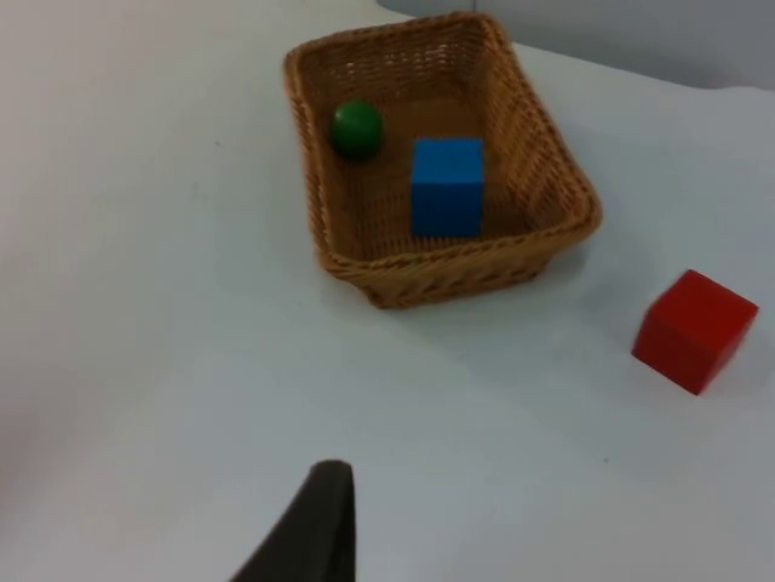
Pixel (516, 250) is 7cm above the tabletop.
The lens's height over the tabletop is 40cm.
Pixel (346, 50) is 6cm above the tabletop.
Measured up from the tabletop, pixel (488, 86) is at 4cm.
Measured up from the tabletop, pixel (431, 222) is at 3cm.
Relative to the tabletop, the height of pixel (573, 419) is 0cm.
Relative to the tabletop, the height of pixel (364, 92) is 2cm.
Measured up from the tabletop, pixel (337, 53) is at 5cm.
